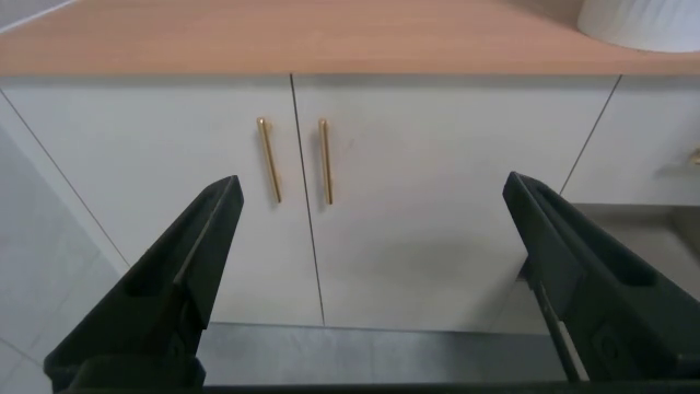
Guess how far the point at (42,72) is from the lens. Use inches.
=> 16.0
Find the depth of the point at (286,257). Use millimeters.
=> 607
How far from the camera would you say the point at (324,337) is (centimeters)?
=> 85.5
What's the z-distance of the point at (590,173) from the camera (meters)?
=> 0.466
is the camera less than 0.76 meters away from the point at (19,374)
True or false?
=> true
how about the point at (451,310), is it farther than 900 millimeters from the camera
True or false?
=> false
